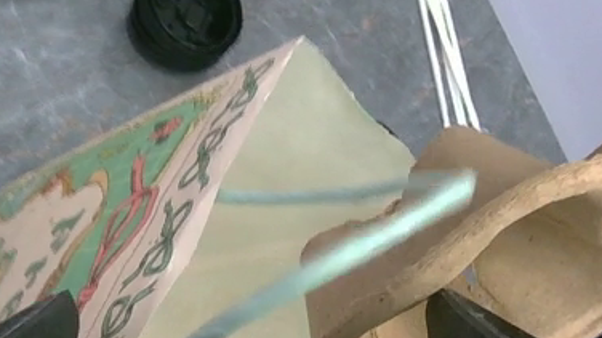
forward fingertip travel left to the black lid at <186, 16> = 15 in.
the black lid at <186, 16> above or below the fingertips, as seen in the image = Above.
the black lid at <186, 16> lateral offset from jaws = Left: 2 in.
